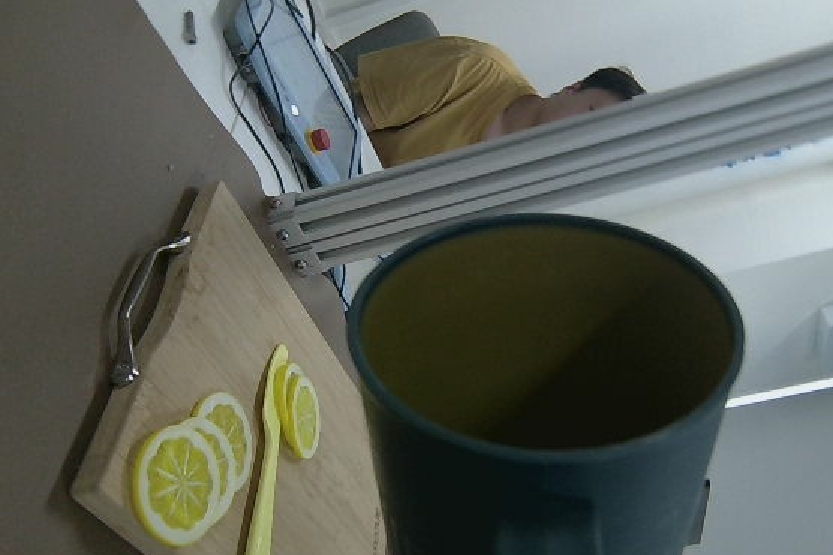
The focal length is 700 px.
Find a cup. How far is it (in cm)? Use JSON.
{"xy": [547, 360], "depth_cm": 17.1}
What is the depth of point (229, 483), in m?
0.384
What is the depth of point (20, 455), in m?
0.285
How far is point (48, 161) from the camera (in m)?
0.342
